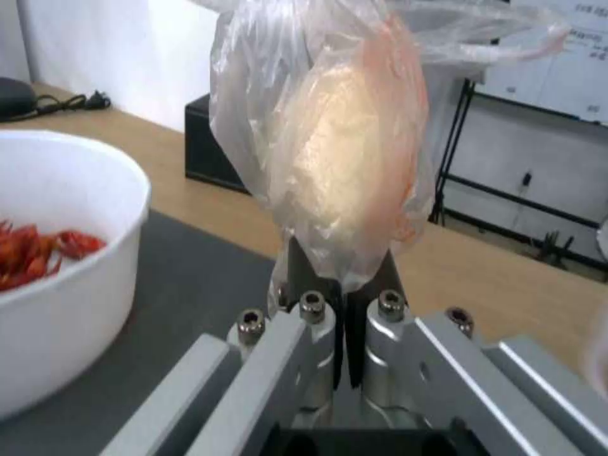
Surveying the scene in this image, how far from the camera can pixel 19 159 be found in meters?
0.325

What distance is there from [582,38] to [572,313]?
2.343 metres

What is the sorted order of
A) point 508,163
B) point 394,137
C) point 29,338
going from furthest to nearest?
point 508,163 → point 29,338 → point 394,137

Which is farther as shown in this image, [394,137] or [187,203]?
[187,203]

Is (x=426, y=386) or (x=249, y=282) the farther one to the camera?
(x=249, y=282)

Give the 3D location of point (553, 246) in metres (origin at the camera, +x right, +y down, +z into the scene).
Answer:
(2.051, 0.091, 2.565)

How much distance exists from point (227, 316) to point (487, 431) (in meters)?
0.307

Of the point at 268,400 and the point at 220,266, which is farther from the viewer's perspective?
the point at 220,266

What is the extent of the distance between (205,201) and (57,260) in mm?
206

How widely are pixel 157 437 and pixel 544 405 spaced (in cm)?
8.1

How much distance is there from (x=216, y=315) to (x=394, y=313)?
27.9 centimetres

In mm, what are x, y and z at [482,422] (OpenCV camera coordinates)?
(36, 29, 63)

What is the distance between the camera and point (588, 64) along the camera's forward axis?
2.075m

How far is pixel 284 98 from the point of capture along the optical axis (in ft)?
0.384

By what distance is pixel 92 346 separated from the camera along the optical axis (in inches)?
10.16

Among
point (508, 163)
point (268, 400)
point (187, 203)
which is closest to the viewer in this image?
point (268, 400)

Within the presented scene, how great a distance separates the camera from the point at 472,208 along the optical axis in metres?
2.734

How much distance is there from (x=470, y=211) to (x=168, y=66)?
2728mm

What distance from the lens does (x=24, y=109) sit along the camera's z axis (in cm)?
59.7

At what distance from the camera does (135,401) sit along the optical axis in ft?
0.851

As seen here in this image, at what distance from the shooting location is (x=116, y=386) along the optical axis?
0.870ft

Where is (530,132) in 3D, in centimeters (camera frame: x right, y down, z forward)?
(176.7, -58.6, 243.0)

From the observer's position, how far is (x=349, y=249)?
10.5cm
